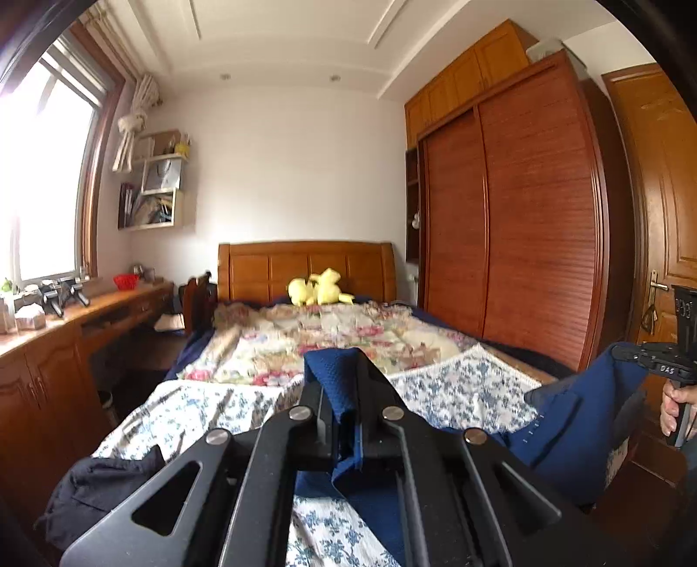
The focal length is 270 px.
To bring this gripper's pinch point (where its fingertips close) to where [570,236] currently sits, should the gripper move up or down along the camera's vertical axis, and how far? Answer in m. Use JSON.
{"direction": "up", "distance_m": 0.254}

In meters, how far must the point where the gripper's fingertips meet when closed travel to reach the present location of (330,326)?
1.57

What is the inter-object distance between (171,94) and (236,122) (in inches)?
30.88

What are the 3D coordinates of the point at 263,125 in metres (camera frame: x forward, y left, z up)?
(1.913, 0.713, 1.412)

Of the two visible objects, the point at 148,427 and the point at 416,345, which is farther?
the point at 416,345

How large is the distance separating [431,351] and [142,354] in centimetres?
153.1

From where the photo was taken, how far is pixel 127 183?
1.44 metres

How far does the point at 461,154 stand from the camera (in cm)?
144.5

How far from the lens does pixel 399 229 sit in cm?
236.3

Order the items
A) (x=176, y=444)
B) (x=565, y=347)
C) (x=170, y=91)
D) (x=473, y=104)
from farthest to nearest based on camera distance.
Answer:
1. (x=170, y=91)
2. (x=473, y=104)
3. (x=565, y=347)
4. (x=176, y=444)

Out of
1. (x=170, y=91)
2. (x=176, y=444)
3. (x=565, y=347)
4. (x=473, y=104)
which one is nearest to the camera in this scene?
(x=176, y=444)

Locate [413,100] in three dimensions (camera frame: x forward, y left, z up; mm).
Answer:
(2031, -636, 1813)

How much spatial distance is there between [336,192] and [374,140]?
2.118 feet

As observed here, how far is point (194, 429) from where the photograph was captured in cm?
57.6

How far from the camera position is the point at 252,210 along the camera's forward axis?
200.9 cm

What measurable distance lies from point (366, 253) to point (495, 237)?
1176 millimetres

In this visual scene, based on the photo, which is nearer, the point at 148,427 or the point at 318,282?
the point at 148,427

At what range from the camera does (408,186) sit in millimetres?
2276

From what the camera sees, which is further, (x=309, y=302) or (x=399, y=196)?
(x=399, y=196)

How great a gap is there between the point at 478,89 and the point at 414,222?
46.66 inches

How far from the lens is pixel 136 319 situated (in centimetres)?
125.5

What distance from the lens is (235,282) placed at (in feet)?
6.38

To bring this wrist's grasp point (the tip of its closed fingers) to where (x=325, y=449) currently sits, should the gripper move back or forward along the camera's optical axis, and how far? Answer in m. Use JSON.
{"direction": "back", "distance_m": 0.061}

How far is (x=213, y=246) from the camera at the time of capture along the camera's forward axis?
196.3cm

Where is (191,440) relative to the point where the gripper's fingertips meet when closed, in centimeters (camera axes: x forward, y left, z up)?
(40.0, 40.2, -35.7)

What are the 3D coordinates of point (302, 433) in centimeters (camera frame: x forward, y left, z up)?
(7.5, 1.4, -4.5)

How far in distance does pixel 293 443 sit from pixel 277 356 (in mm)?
1160
